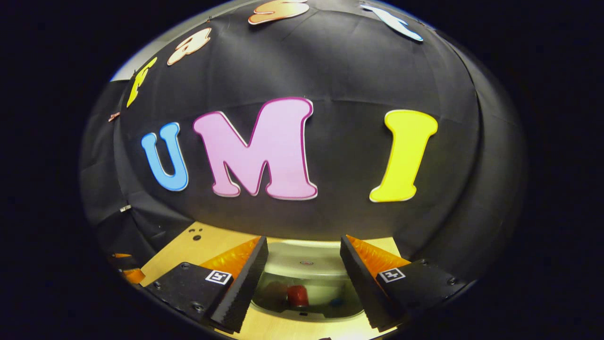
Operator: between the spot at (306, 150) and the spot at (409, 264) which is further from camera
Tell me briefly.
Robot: The spot at (306, 150) sits farther back.
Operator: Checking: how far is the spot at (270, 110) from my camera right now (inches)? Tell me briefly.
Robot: 11.9 inches or so.
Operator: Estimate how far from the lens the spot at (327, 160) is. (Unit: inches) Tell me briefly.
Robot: The spot at (327, 160) sits about 13.7 inches away.
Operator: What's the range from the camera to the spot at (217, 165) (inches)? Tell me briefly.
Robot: Maybe 15.3 inches.
